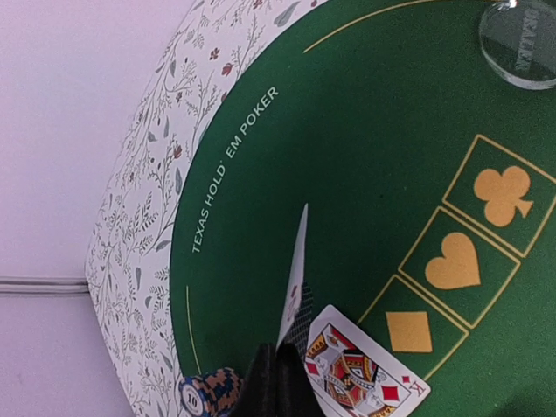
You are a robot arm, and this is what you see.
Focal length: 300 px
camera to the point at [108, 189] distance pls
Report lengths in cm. 45.5 centimetres, roughly.
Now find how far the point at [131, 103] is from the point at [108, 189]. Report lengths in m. Somewhere around 0.153 metres.
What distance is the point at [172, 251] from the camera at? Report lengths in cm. I'd estimate 29.9 centimetres.
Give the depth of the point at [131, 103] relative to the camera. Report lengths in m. 0.402 metres.
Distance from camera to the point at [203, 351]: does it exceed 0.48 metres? no
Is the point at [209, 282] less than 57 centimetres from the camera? yes
